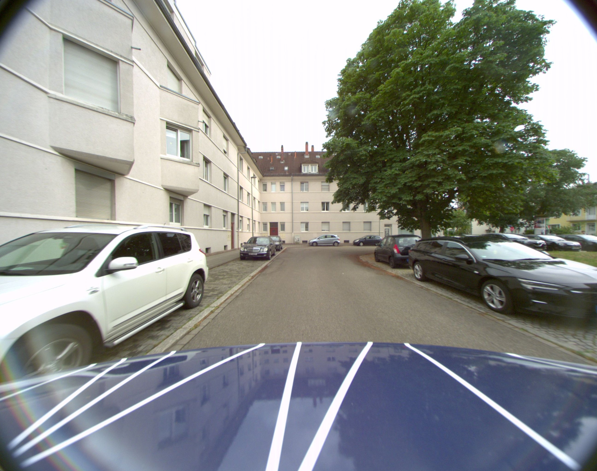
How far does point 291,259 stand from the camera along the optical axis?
14216 mm

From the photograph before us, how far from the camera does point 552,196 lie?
1193 inches

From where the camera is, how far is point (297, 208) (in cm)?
3144

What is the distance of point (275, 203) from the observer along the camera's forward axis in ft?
104

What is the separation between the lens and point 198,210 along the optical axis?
40.4 ft

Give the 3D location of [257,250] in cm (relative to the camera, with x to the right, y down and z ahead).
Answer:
(-245, 74, 1215)

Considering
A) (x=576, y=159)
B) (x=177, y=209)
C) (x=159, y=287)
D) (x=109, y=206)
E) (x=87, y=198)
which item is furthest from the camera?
(x=576, y=159)

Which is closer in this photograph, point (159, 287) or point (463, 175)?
point (159, 287)

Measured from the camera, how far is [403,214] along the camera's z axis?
1663 centimetres

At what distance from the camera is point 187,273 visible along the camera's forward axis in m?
4.07

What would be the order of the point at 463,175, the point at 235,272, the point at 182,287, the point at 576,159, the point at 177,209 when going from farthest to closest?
the point at 576,159 > the point at 463,175 > the point at 177,209 > the point at 235,272 > the point at 182,287

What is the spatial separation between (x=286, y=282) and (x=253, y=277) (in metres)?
1.56

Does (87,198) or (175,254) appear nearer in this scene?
(175,254)

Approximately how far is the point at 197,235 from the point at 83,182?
20.9 feet

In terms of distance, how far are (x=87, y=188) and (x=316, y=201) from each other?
27.0 meters

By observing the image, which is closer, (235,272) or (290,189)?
(235,272)

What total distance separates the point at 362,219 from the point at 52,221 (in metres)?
30.5

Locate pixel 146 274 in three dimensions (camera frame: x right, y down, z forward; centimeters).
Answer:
(-228, 55, 313)

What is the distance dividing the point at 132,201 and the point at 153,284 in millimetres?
6188

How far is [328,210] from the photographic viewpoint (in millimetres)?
31923

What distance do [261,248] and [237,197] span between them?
9493 millimetres

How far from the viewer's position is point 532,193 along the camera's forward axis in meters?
30.3

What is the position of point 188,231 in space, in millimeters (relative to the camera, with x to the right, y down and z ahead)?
(-5973, -341, 11300)
